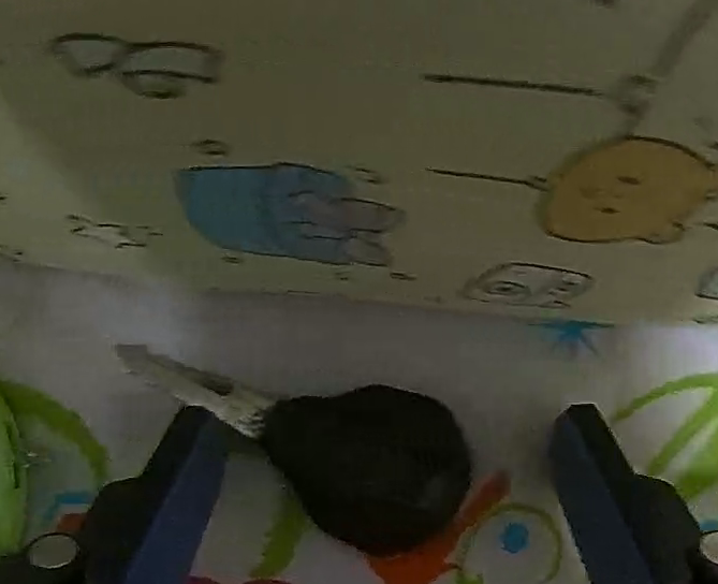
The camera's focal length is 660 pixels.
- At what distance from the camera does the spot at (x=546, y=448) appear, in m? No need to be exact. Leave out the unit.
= 0.12
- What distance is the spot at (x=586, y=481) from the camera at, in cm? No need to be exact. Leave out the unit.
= 10
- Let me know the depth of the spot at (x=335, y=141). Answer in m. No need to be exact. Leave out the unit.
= 0.07
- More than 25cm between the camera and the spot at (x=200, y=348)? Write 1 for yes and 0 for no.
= 0
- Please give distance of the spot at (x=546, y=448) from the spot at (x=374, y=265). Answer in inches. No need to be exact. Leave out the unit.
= 2
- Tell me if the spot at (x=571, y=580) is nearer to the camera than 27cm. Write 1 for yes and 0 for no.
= 1
